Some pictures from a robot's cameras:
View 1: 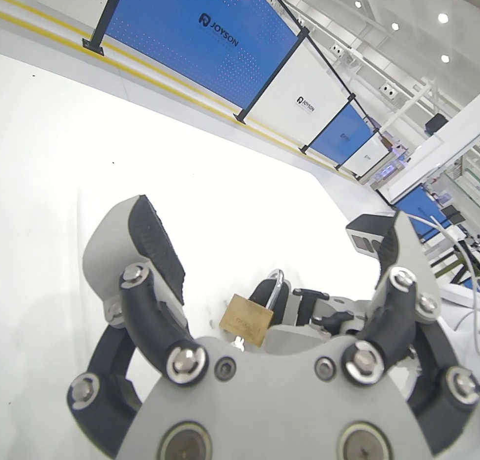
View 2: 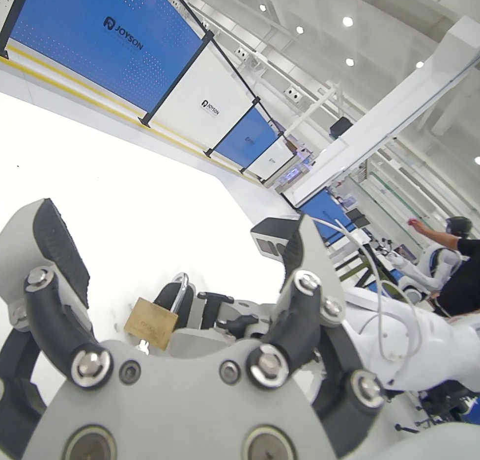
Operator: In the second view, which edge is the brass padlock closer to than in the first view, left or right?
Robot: left
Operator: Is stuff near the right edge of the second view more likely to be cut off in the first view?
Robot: yes
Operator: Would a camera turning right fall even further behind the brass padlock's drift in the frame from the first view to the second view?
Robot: yes
